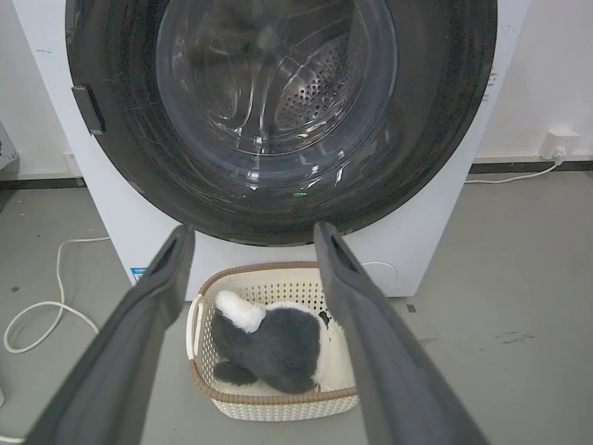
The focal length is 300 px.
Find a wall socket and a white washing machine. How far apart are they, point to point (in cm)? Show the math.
Wall socket: pixel (559, 138), depth ≈ 93.4 cm
White washing machine: pixel (280, 113), depth ≈ 44.7 cm
Offset in the image plane ≈ 95.0 cm
Depth offset = 93.4 - 44.7 = 48.7 cm
Straight-line distance = √(offset in the image plane² + depth offset²) = √(95.0² + 48.7²) = 106.8 cm
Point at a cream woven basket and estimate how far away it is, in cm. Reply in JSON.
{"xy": [277, 282], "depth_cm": 58.2}
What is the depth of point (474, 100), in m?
0.340
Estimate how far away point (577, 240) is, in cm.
77.9
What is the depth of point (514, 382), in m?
0.521
